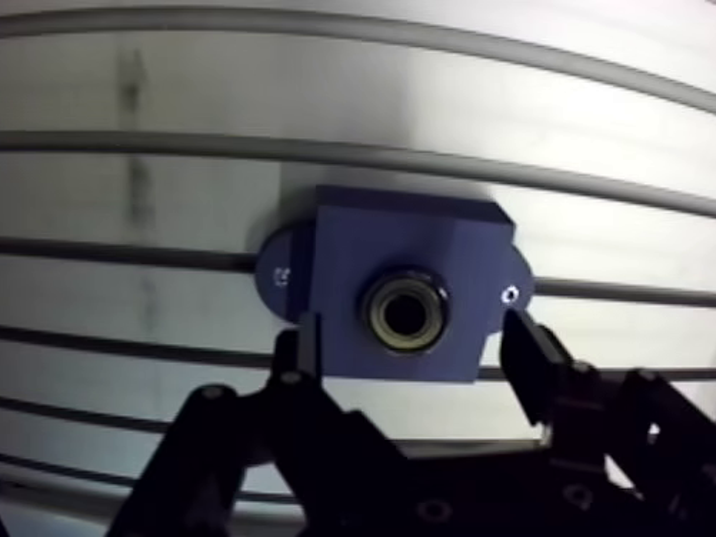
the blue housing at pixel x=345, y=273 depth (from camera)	20 centimeters
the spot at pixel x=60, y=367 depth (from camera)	25 centimeters
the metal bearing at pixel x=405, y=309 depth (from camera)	21 centimeters
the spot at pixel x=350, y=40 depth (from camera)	19 centimeters
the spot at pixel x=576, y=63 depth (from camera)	20 centimeters
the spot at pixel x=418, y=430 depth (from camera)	28 centimeters
